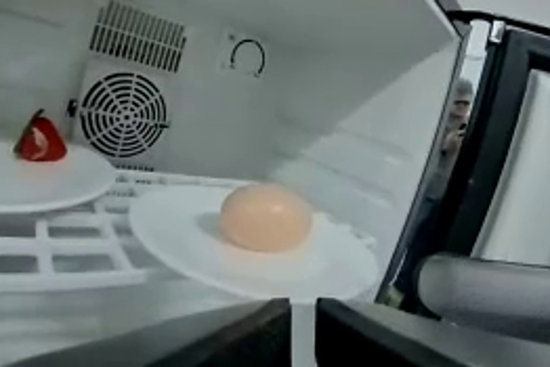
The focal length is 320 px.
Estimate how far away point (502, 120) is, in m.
0.221
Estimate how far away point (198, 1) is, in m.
0.288
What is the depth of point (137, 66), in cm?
27.1
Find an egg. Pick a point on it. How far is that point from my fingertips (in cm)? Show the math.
Where the fingertips would meet: pixel (324, 294), depth ≈ 11.0 cm
Egg: pixel (263, 221), depth ≈ 16.6 cm
Forward = object depth - fingertip depth = 16.6 - 11.0 = 5.6 cm
Right of the fingertips ≈ -2.9 cm
Down from the fingertips ≈ -1.4 cm
Distance = √(forward² + right² + down²) = √(5.6² + (-2.9)² + (-1.4)²) = 6.5 cm
